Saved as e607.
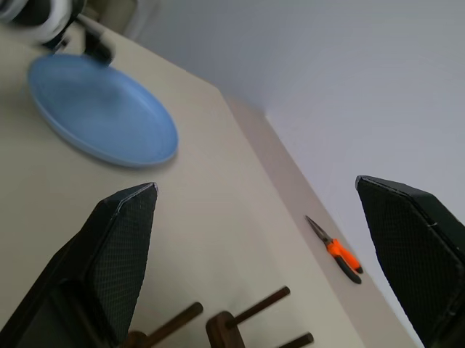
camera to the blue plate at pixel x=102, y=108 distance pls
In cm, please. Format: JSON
{"answer_cm": 36.9}
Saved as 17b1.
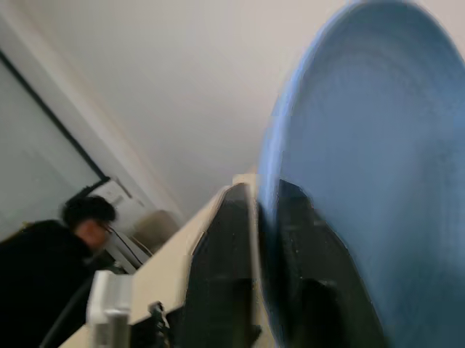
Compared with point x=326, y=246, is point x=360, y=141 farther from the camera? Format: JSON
{"answer": true}
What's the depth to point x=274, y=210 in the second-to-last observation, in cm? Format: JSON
{"answer_cm": 51.5}
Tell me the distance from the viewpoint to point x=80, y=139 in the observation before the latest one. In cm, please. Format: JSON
{"answer_cm": 29.2}
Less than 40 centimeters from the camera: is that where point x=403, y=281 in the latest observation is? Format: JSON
{"answer": true}
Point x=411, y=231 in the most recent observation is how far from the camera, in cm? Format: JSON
{"answer_cm": 16.4}
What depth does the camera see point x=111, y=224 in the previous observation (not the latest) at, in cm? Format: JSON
{"answer_cm": 6.7}
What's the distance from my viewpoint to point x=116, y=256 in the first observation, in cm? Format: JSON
{"answer_cm": 6.7}
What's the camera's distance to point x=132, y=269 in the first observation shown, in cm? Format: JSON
{"answer_cm": 7.6}
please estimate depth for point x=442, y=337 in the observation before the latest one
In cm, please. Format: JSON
{"answer_cm": 6.4}
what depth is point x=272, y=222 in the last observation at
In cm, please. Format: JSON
{"answer_cm": 7.3}
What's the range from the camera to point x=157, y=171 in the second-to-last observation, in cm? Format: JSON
{"answer_cm": 37.4}
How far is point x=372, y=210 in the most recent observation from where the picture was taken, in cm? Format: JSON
{"answer_cm": 14.8}
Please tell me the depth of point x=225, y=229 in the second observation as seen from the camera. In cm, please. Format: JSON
{"answer_cm": 6.8}
